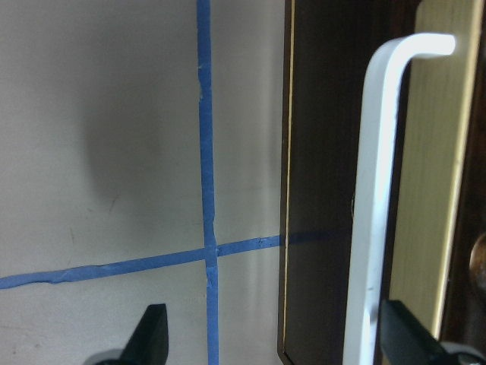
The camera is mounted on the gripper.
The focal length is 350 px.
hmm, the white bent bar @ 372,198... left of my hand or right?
Right.
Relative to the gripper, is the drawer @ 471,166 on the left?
No.
